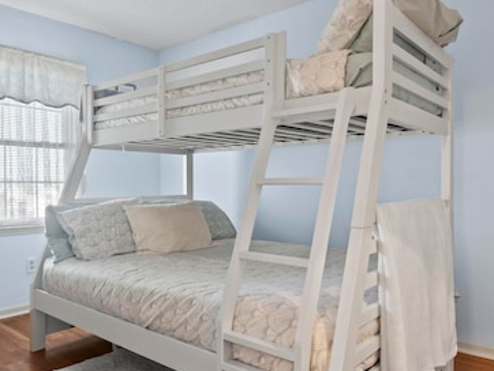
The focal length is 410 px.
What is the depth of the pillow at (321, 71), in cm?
163.5
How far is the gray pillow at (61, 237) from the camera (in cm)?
271.5
